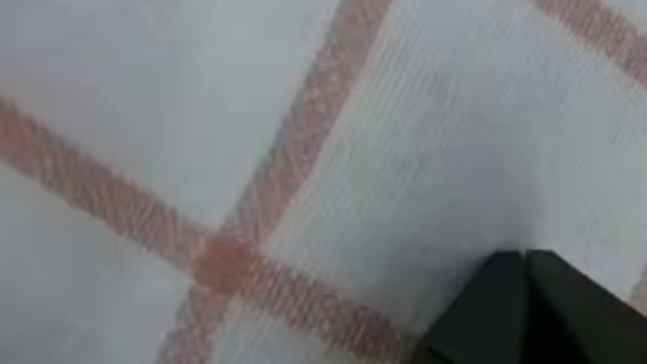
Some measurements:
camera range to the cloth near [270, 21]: 10 cm
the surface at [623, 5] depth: 11 cm
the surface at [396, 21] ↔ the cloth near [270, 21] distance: 2 cm
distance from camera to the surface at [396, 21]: 11 cm
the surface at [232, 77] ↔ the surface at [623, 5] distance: 6 cm
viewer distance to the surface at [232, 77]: 10 cm
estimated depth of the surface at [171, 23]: 10 cm
